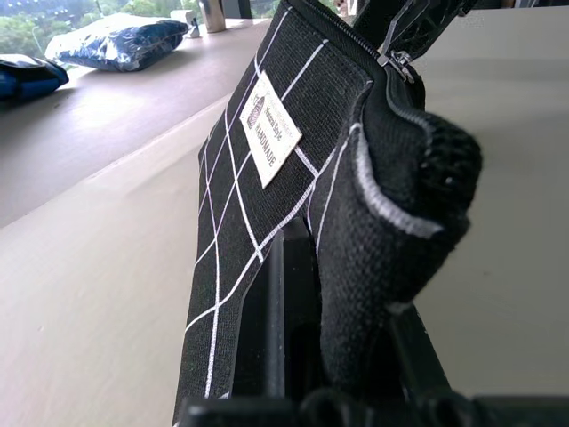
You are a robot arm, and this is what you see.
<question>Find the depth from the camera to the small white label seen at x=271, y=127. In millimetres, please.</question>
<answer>140 millimetres</answer>
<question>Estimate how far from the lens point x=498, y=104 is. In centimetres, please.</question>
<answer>26.4 centimetres</answer>
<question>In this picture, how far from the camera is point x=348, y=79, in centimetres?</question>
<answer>9.8 centimetres</answer>
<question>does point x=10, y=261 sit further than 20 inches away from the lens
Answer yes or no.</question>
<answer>No</answer>
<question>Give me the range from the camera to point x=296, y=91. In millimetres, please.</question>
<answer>127 millimetres</answer>
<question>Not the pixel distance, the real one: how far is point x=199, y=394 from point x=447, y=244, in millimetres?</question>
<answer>94 millimetres</answer>
